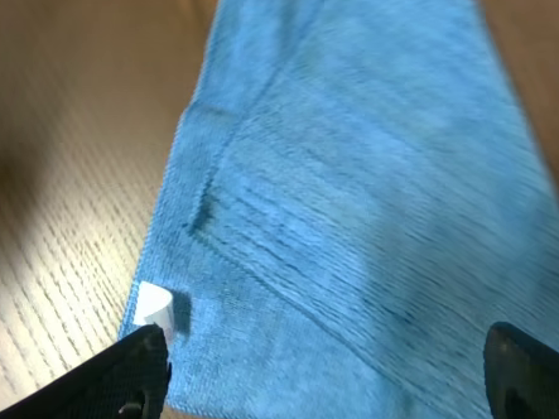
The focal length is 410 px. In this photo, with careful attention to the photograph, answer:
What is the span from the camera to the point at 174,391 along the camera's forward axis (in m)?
0.209

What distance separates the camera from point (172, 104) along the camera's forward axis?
21.8 centimetres

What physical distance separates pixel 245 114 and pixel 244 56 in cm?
3.1

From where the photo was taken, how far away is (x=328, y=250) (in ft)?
0.676

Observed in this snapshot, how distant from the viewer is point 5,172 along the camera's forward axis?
0.223 m

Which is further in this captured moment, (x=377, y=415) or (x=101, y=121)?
(x=101, y=121)

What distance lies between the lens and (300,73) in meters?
0.213

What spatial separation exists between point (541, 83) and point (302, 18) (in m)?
0.131

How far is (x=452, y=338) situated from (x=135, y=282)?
16.1 centimetres

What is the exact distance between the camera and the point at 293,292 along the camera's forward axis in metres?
0.206

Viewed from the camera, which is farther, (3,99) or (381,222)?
(3,99)

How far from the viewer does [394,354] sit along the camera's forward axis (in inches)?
7.88

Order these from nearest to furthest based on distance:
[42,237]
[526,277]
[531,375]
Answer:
[531,375]
[526,277]
[42,237]

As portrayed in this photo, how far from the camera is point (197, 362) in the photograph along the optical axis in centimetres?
20.8

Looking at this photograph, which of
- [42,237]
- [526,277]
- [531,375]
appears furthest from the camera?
[42,237]

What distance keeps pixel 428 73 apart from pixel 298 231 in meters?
0.106

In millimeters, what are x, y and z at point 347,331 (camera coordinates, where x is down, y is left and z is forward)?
(61, -35, 203)

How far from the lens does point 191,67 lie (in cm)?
21.8

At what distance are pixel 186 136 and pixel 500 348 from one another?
17.7 cm

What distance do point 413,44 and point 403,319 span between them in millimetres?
142

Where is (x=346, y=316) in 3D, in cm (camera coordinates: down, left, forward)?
(5.3, -3.4, 20.3)

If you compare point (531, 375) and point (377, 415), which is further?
point (377, 415)

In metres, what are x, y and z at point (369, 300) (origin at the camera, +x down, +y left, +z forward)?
(0.046, -0.045, 0.203)
